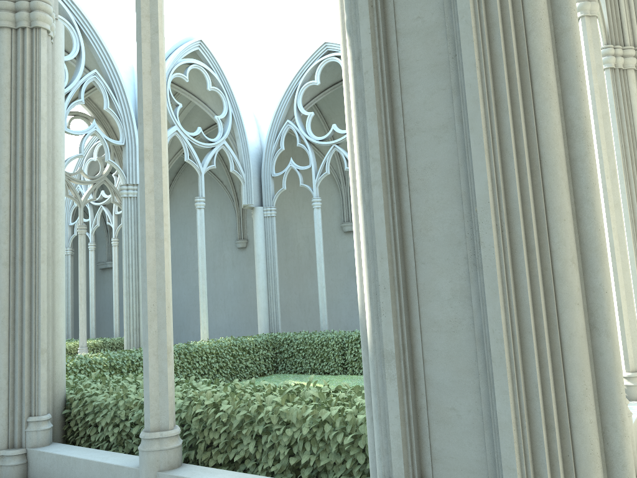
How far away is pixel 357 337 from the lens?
11.1m

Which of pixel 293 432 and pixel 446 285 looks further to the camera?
pixel 293 432

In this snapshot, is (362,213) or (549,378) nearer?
(549,378)

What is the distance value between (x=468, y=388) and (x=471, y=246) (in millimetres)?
511

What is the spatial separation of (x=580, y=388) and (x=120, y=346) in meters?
15.8

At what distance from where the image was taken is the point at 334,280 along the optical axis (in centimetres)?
1771

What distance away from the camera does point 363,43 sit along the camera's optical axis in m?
2.25

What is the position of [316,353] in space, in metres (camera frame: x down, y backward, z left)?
(2.40, -11.58, 0.03)

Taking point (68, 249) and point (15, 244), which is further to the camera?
point (68, 249)

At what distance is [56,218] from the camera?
4545 mm

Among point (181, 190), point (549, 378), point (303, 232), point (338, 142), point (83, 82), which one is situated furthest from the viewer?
point (181, 190)

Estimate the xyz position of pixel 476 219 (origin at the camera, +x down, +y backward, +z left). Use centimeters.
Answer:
(-7, -195, -56)

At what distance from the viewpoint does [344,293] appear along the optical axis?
17474mm

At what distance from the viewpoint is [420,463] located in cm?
207

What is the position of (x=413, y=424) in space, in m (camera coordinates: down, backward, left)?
(0.69, -2.06, -0.36)

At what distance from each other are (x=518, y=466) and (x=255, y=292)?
712 inches

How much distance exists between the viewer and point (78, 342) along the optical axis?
48.7 ft

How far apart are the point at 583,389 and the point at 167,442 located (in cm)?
233

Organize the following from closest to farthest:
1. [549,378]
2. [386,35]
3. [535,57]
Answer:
[549,378] < [535,57] < [386,35]

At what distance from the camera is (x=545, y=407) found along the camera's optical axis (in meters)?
1.87

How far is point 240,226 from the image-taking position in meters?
20.1

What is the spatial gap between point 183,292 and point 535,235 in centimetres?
2085

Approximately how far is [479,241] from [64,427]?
383 centimetres
